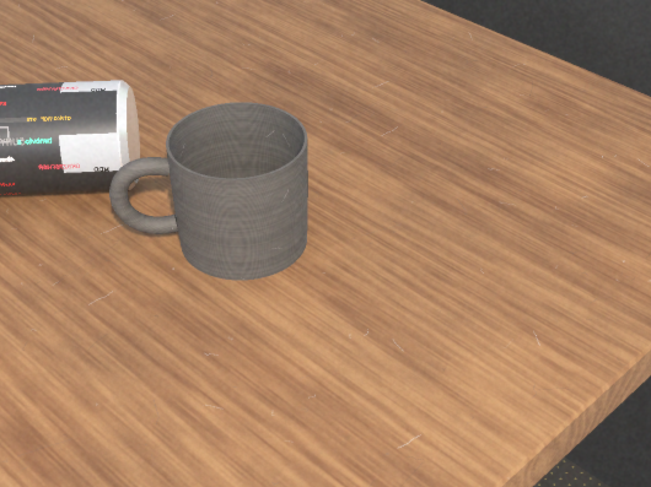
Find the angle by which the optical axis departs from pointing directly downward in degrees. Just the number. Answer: 51
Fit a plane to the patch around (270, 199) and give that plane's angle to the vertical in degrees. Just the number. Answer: 1
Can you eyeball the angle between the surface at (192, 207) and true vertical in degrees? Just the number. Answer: 1
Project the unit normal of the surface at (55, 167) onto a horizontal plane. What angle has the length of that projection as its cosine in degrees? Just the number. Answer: 2
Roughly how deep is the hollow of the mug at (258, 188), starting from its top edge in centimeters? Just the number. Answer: 6
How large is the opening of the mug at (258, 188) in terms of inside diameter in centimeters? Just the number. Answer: 7
